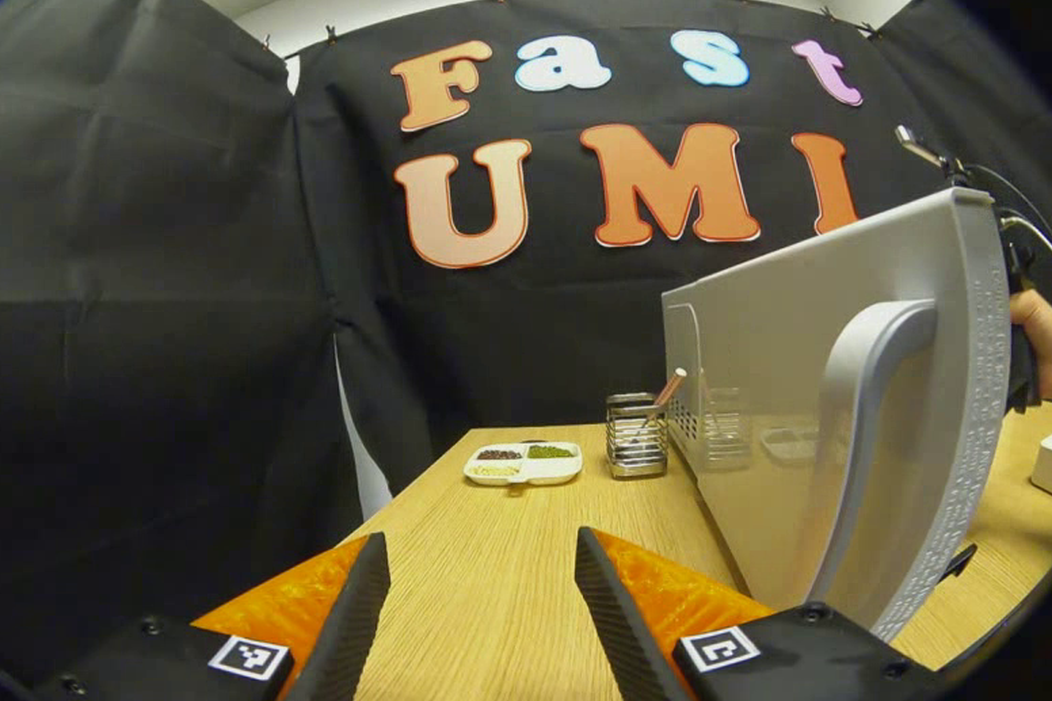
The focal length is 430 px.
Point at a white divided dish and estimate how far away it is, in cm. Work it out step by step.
Pixel: (525, 461)
Edges: (464, 465), (583, 461)
Apparent size = √((583 − 464)² + (465 − 461)²) = 119 px
True size ≈ 18.0 cm
Distance from the camera = focal length × true size ÷ apparent size = 430 × 18.0 ÷ 119 = 65.0 cm
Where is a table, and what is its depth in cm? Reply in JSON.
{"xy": [494, 643], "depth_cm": 23.0}
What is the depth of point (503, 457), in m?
0.66
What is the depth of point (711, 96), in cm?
78.1
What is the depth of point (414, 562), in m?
0.36
